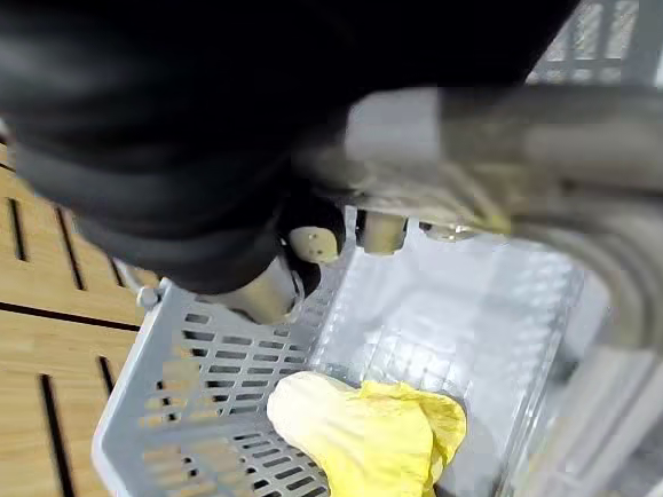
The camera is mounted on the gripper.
(1) Would the point at 505,419 be more than 20 cm from the camera in this shot? (yes/no)
Solution: yes
(2) i need the depth for the point at 504,294
(Unit: cm) Tell me briefly.
Solution: In camera coordinates, the point at 504,294 has a depth of 31.1 cm.
(3) I want to know how far the point at 618,345 is from the camera. (Unit: cm) Tell me briefly.
Solution: The point at 618,345 is at a depth of 6.4 cm.
